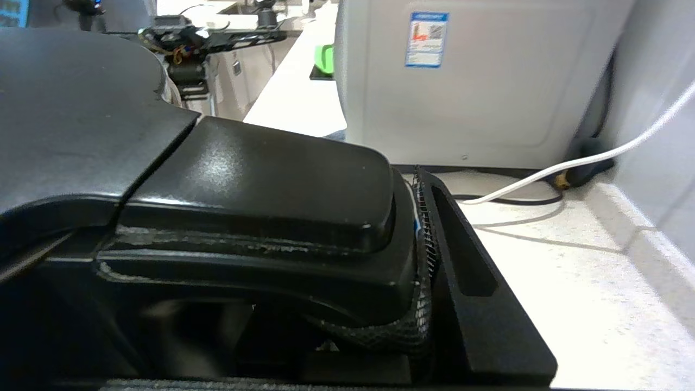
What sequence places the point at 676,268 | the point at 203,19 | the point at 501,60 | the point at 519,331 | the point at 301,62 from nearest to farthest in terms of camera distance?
1. the point at 519,331
2. the point at 676,268
3. the point at 501,60
4. the point at 301,62
5. the point at 203,19

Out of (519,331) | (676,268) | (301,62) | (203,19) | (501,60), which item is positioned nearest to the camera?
(519,331)

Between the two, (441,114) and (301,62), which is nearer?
(441,114)

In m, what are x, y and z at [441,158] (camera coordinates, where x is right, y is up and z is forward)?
(0.141, 0.062, 0.536)

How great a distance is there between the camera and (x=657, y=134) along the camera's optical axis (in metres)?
0.413

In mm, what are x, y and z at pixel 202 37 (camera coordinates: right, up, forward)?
(-529, 584, 1244)

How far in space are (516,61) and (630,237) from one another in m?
0.259

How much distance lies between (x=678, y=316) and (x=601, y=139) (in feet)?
0.800

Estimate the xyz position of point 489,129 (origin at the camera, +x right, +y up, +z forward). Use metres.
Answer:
(0.202, 0.101, 0.503)

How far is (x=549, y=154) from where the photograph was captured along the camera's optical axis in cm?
52.4

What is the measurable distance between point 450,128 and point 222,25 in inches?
50.42

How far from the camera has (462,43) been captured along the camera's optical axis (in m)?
0.431

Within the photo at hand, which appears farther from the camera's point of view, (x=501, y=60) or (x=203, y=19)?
(x=203, y=19)

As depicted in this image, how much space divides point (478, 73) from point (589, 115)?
0.573ft

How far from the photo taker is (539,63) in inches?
17.46

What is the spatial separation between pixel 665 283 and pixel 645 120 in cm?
19.8

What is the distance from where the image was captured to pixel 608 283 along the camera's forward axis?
1.299 feet

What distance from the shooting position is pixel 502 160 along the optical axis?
0.534 m

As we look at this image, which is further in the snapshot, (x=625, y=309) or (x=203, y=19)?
(x=203, y=19)

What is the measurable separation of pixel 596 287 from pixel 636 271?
0.202 ft

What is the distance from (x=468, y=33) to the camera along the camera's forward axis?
1.389ft

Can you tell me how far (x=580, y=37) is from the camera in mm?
423

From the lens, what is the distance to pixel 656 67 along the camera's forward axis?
41.5cm
